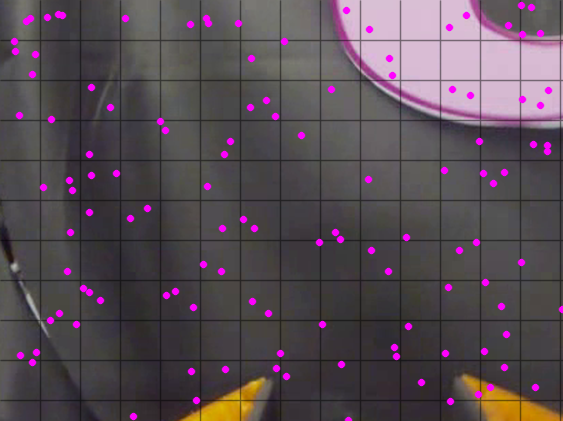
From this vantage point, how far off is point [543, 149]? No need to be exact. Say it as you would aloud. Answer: Twenty-six centimetres
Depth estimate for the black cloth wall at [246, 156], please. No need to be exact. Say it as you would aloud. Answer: Twenty-nine centimetres
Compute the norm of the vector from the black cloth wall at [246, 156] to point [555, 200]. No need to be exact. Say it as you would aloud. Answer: Twenty-two centimetres
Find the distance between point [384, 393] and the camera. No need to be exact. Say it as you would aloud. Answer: Thirty-three centimetres
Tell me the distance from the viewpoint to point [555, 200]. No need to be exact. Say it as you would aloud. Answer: Twenty-seven centimetres
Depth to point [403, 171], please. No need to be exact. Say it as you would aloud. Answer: Twenty-eight centimetres
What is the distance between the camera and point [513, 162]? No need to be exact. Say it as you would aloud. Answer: Twenty-seven centimetres
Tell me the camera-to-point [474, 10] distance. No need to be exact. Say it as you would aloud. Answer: Twenty-four centimetres
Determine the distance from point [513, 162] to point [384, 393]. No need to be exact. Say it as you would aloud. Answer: Twenty-three centimetres
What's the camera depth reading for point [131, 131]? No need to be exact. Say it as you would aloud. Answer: Twenty-nine centimetres
